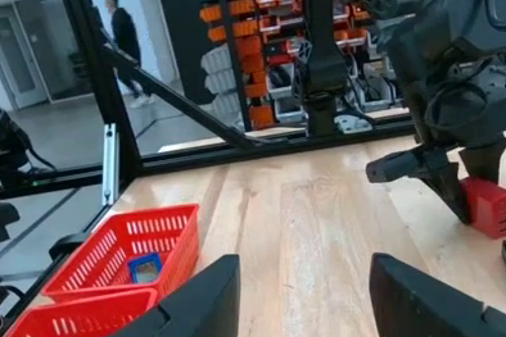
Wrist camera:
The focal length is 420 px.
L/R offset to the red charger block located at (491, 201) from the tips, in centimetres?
20.4 centimetres right to line up with the red charger block located at (491, 201).
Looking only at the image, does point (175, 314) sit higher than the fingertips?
No.
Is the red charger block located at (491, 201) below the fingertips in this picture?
No.
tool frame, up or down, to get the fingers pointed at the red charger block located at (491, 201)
For pointing at the red charger block located at (491, 201), the required vertical shift in the gripper frame is down.
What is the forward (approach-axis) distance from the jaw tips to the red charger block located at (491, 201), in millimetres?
270 millimetres from the fingertips.
